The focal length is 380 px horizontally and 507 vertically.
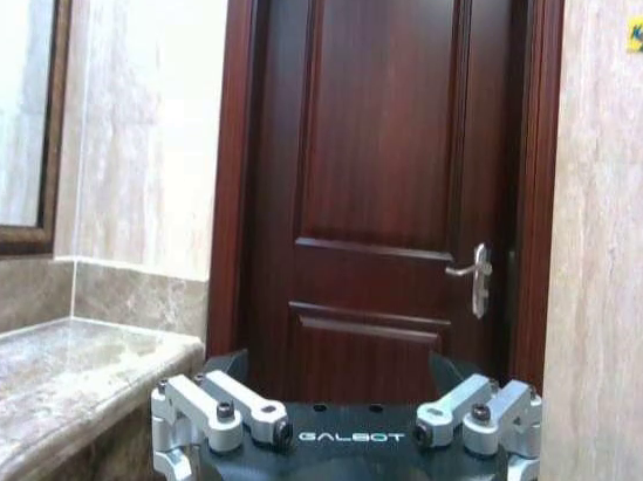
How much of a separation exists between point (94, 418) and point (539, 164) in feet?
3.132

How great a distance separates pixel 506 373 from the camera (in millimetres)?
906

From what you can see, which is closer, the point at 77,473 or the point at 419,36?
the point at 77,473

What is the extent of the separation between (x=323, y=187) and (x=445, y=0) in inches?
19.87

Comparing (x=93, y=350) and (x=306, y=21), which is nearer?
(x=93, y=350)

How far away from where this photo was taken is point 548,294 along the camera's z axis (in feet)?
2.847

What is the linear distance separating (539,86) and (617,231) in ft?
1.028

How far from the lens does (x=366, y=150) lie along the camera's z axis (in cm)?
102.9

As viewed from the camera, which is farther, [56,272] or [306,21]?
[306,21]

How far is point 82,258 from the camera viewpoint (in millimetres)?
968

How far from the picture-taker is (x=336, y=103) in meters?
1.038

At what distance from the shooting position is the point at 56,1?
0.877m

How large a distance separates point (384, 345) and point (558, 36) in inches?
27.61

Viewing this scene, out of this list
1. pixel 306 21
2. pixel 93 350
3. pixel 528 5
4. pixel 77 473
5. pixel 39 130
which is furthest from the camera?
pixel 306 21

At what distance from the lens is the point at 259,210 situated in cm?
104.4

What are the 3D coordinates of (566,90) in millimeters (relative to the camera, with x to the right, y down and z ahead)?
(586, -269, 897)

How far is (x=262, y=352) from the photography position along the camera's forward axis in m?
1.033

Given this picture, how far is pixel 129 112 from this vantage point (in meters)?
0.984

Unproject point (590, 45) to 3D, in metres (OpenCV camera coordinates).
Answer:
(0.645, -0.351, 0.896)

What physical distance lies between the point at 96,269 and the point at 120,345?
22.7cm

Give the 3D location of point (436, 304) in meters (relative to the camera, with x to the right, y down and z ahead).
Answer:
(0.306, 0.128, 1.003)

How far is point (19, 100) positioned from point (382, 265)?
1016 millimetres

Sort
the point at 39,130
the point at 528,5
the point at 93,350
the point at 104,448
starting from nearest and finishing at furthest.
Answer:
the point at 104,448, the point at 93,350, the point at 39,130, the point at 528,5
